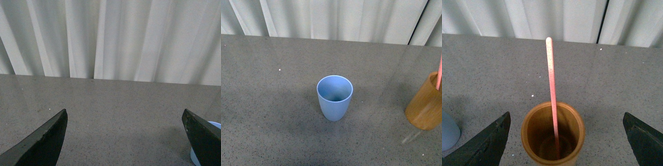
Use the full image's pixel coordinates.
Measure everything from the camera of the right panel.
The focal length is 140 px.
Q1. Which way is the blue cup near (448, 131) from the gripper, left or right?
A1. Left.

Q2. Is the chopstick near (552, 87) less than 4 centimetres from the gripper's fingertips?
A2. No.

Q3. Would a move to the left bring the gripper in line with the holder near (525, 136)?
A3. Yes.

Q4. How far must the end effector move forward until its tips are level with the holder near (525, 136)? Roughly is fine. Write numbers in words.
A4. Four centimetres.

Q5. how far do the fingers have to go forward to get to the blue cup near (448, 131)
Roughly is fine. Write numbers in words.
A5. Ten centimetres.

Q6. Report the blue cup near (448, 131)'s offset above or below the gripper's aim line in the gripper frame. Roughly is fine. Write numbers in words.
A6. Fourteen centimetres down.

Q7. In the gripper's own coordinates, how far up or down is the holder near (525, 136) from its approach axis? Roughly is fine. Write numbers in words.
A7. Seven centimetres down.

